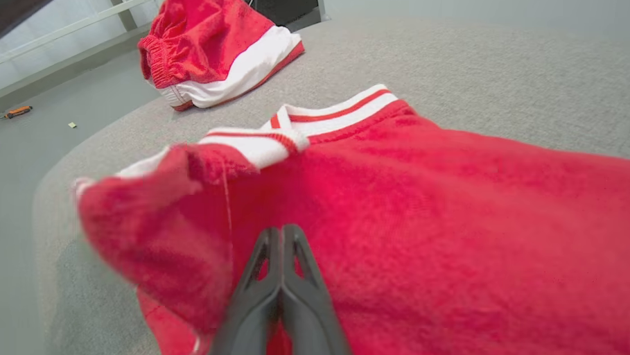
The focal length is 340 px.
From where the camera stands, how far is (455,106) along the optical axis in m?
0.249

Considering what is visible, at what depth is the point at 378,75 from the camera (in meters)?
0.309

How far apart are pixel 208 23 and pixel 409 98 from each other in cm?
19.7

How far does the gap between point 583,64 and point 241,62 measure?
0.916 feet

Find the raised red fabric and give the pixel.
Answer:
(490, 240)

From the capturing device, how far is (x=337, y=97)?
28.3cm

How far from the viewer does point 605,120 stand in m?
0.216

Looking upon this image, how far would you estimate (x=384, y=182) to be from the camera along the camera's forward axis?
0.423 feet

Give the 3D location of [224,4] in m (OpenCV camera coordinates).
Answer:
(-0.097, -0.185, 0.356)

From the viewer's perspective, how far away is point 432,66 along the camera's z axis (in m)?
0.312

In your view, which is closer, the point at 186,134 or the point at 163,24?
the point at 186,134

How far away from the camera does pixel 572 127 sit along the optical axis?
21.4 centimetres

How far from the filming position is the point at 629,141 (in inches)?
7.81

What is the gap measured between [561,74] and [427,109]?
108mm

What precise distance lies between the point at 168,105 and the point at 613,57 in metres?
0.394

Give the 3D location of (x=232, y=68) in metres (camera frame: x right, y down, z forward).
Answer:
(-0.079, -0.103, 0.318)

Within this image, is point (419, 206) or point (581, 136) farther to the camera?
point (581, 136)

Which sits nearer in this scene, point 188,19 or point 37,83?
point 188,19
